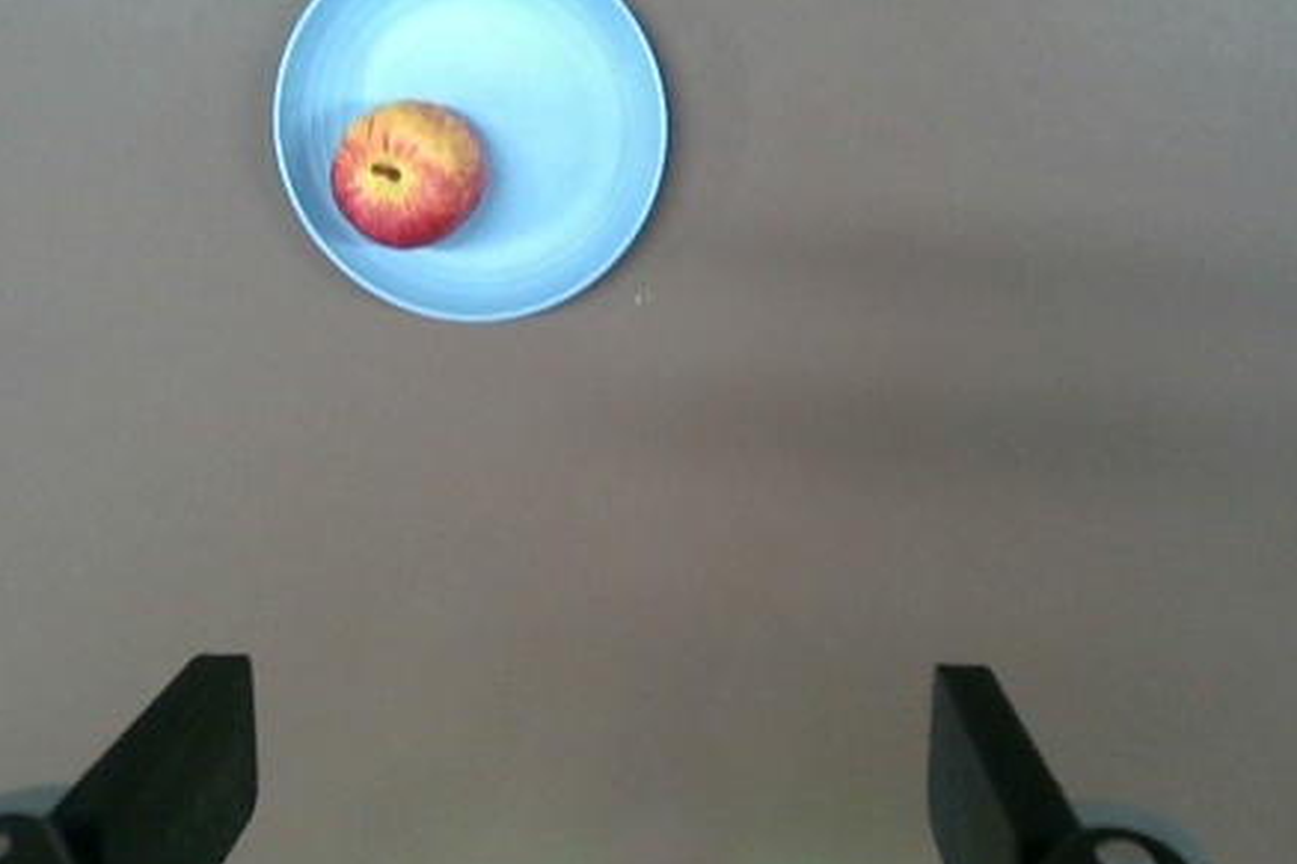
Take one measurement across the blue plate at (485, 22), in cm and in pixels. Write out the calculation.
Actual span ≈ 19.9 cm
Opposite edges: (277, 123), (666, 123)
Span in the image = 666 − 277 = 389 px
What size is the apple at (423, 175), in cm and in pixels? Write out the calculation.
Actual span ≈ 7.4 cm
Opposite edges: (330, 175), (485, 175)
Span in the image = 485 − 330 = 155 px
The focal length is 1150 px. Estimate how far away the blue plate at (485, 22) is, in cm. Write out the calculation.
Distance = focal length × actual span ÷ span in the image = 1150 × 19.9 ÷ 389 = 58.8 cm
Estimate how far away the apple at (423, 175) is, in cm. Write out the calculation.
Distance = focal length × actual span ÷ span in the image = 1150 × 7.4 ÷ 155 = 54.9 cm
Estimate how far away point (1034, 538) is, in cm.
66.3
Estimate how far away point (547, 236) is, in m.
0.614
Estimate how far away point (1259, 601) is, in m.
0.674
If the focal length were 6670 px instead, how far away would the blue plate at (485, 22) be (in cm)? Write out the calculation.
Distance = focal length × actual span ÷ span in the image = 6670 × 19.9 ÷ 389 = 341.2 cm
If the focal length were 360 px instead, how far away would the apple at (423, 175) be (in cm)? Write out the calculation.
Distance = focal length × actual span ÷ span in the image = 360 × 7.4 ÷ 155 = 17.2 cm
